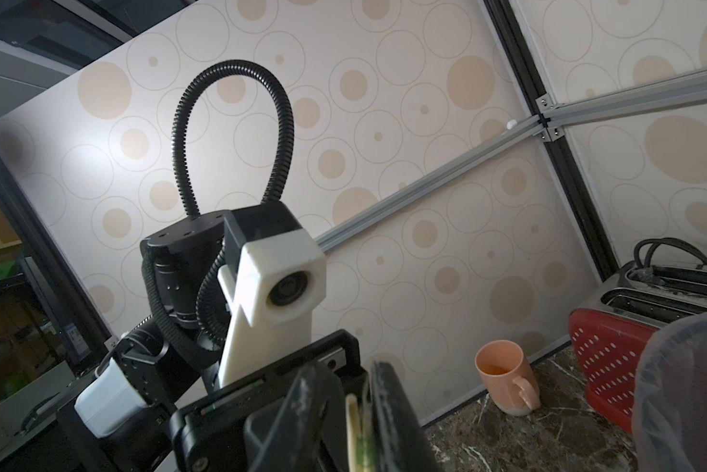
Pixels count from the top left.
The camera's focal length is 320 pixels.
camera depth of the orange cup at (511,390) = 57 cm
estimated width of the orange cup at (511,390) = 9 cm
